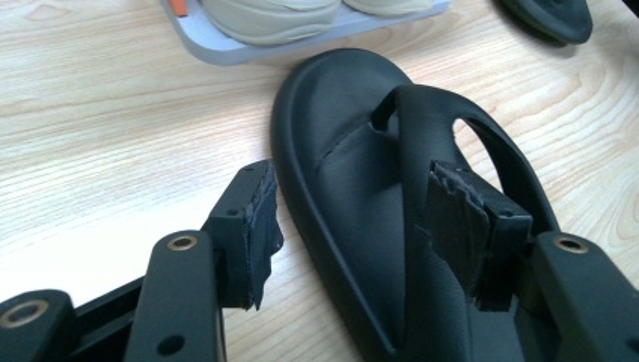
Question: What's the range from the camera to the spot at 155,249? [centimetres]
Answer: Its depth is about 6.7 cm.

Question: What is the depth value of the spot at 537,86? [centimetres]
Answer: It's about 29.0 cm away.

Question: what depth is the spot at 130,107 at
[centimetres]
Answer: I'd estimate 17.3 cm.

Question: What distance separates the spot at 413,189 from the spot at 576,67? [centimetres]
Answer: roughly 30.7 cm

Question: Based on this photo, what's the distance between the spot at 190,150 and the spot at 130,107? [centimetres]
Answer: Roughly 3.9 cm in a straight line.

